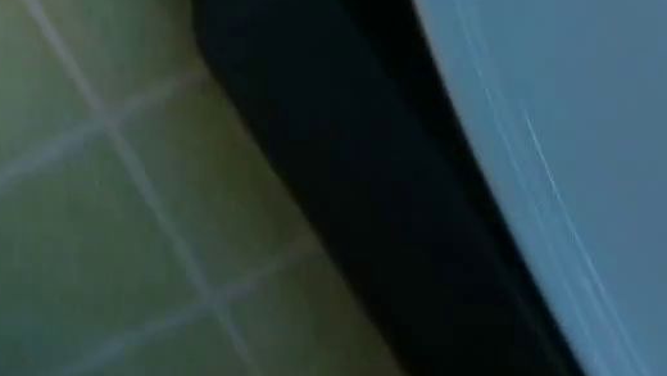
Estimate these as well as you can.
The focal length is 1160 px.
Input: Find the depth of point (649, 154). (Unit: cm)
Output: 21.8 cm
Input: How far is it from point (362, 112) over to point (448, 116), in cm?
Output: 1.7 cm
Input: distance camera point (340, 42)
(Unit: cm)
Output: 19.2 cm
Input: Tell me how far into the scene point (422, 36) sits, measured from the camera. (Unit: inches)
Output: 7.8 in
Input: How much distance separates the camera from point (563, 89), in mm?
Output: 210 mm
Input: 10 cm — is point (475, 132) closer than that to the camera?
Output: No
